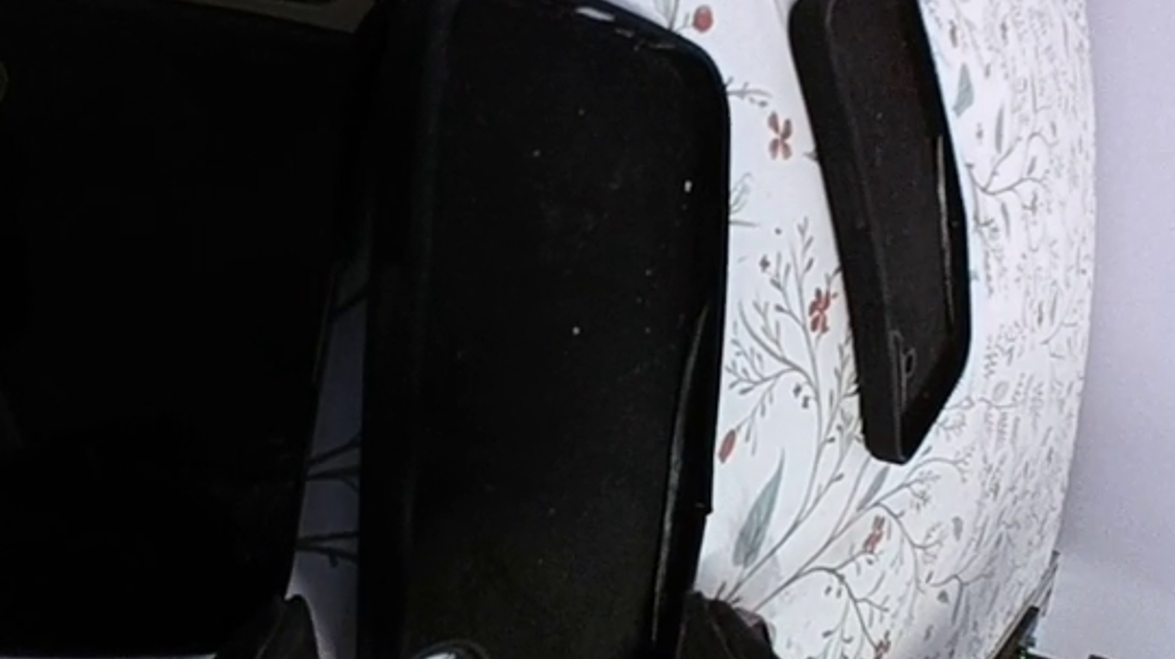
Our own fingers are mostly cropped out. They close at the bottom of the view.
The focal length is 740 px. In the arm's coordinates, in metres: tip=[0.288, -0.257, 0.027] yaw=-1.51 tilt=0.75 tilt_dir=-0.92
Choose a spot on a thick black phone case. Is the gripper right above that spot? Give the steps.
Thick black phone case: pixel (551, 252)
Going straight down, the gripper lands at: (427, 590)
Error right in the image ~ 0.023 m
Error up in the image ~ 0.053 m
Image right, in the arm's axes = (cos(yaw), sin(yaw)) = (cos(-1.51), sin(-1.51)) = (0.061, -0.998)
Image up, in the arm's axes = (-sin(yaw), cos(yaw)) = (0.998, 0.061)
Move = error right * image right + error up * image up = 0.023 * (0.061, -0.998) + 0.053 * (0.998, 0.061) = (0.054, -0.020) m
New position = tip + move = (0.288, -0.257) + (0.054, -0.020) = (0.342, -0.277) m
Distance to move = sqrt(0.054**2 + (-0.020)**2) = 0.058 m
Lined up (within 0.02 m)? 0.058 >= 0.02, so no
